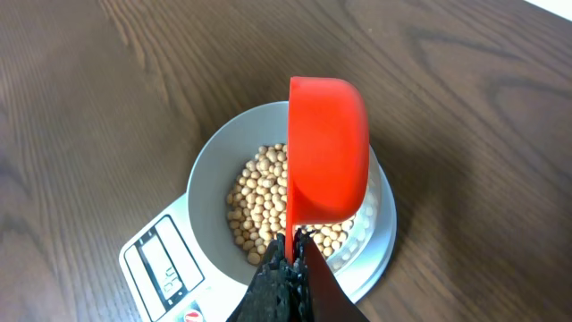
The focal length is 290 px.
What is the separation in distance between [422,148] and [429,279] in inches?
4.21

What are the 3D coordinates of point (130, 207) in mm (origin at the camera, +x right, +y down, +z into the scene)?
(-152, 47, 287)

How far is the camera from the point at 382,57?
0.299 meters

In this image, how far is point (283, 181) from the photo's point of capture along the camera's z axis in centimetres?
21.0

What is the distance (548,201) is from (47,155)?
0.493 meters

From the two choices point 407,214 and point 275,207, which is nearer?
point 275,207

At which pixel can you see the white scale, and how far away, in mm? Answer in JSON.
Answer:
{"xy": [157, 263], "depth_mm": 239}

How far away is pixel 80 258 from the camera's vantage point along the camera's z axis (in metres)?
0.275

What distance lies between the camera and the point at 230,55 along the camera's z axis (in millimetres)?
344

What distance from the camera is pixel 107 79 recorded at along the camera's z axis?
1.214ft

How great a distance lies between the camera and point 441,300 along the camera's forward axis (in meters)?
0.205

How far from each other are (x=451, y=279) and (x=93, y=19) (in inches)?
21.72

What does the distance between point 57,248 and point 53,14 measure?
39.0 centimetres

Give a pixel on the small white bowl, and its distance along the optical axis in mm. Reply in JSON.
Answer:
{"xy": [214, 153], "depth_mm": 201}

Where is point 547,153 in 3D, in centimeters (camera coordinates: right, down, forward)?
(21.2, -0.5, 23.0)

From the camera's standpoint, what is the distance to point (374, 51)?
305 millimetres

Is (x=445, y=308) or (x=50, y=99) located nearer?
(x=445, y=308)

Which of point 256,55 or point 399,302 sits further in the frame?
point 256,55

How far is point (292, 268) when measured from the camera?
8.0cm

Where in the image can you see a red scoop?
(326,147)
